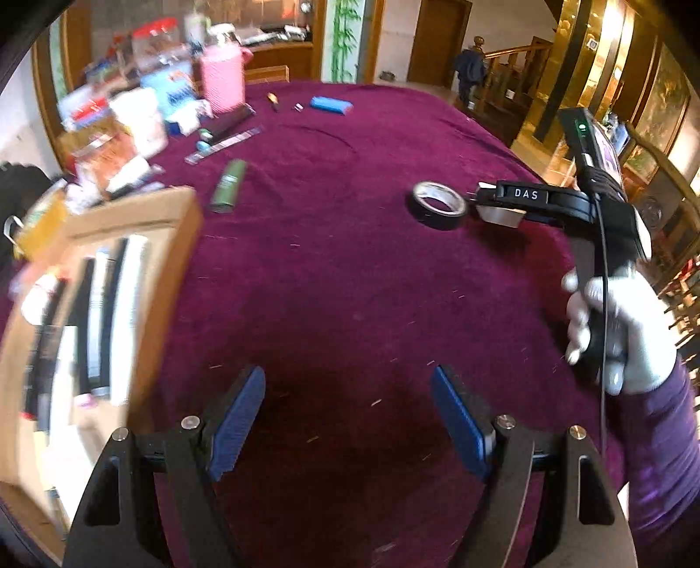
Prompt: Find the distance between the cardboard tray at (171, 280) and the camera. [m]
Response: Roughly 0.152 metres.

Prompt: How far does the spot at pixel (280, 74) lie from the point of view of this shot in m?
Response: About 0.849 metres.

Prompt: Along the viewing direction, how far away is the spot at pixel (396, 226) in m?
Response: I'd estimate 0.235 metres.

Prompt: Need depth of the spot at pixel (533, 368) from the camera. [m]
Response: Roughly 0.167 metres from the viewpoint.

Prompt: Depth check: which is nearer the camera, the spot at pixel (284, 230) or the spot at pixel (344, 140)?
Response: The spot at pixel (284, 230) sits closer.

Prompt: how far away is the spot at pixel (258, 505) from the camera in this shot
[m]
Response: The depth is 0.108 metres.

Prompt: What depth would a depth sensor at the camera report for the spot at pixel (478, 296) in m?
Response: I'd estimate 0.200 metres.

